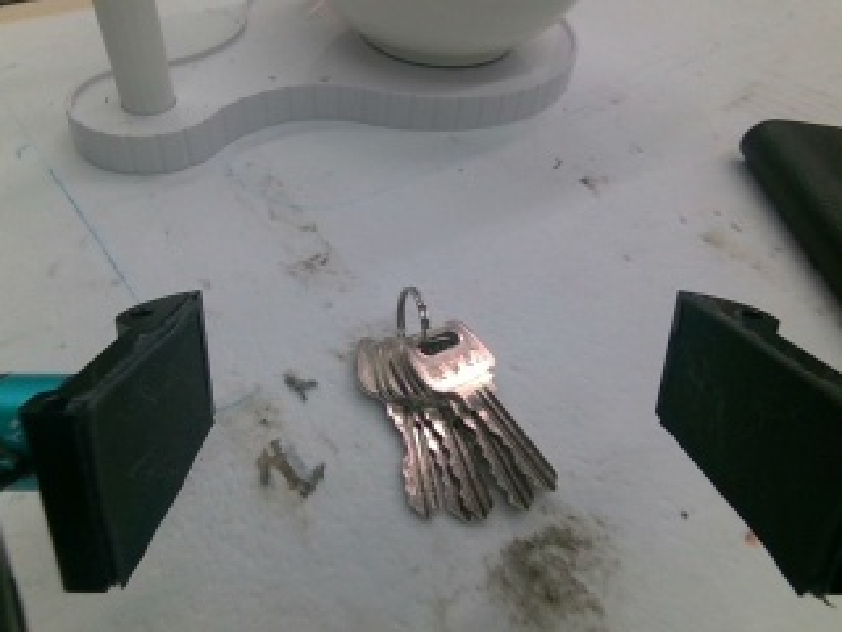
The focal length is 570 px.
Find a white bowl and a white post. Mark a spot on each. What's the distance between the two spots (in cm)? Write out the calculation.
White bowl: pixel (427, 32), depth: about 22.7 cm
White post: pixel (146, 48), depth: about 19.9 cm
Difference across the image: about 10.2 cm
Depth difference = 22.7 - 19.9 = 2.8 cm
Straight-line distance = sqrt(difference across the image^2 + depth difference^2) = sqrt(10.2^2 + 2.8^2) = 10.6 cm
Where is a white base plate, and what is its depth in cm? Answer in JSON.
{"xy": [293, 72], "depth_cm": 24.3}
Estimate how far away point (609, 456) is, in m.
0.15
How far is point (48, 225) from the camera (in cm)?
18.8
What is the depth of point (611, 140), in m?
0.25
